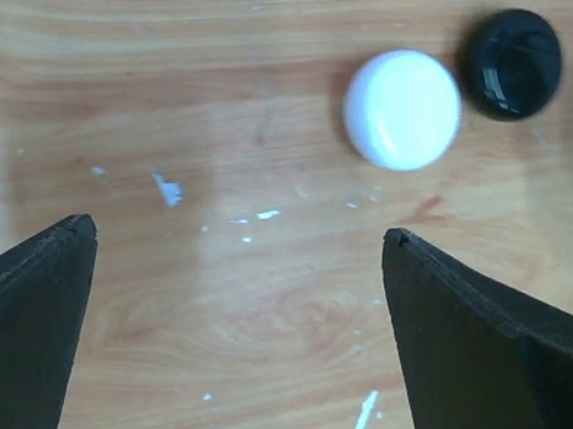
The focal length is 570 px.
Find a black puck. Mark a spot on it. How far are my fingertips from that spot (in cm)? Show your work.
Where the fingertips would meet: pixel (234, 237), depth ≈ 14.9 cm
Black puck: pixel (511, 55), depth ≈ 23.9 cm
Forward = object depth − fingertip depth = 23.9 − 14.9 = 9.0 cm
Right of the fingertips ≈ 11.6 cm
Down from the fingertips ≈ -6.5 cm
Straight-line distance = √(forward² + right² + down²) = √(9.0² + 11.6² + (-6.5)²) = 16.1 cm
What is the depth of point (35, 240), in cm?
12.7
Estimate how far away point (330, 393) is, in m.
0.248
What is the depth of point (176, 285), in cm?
22.5
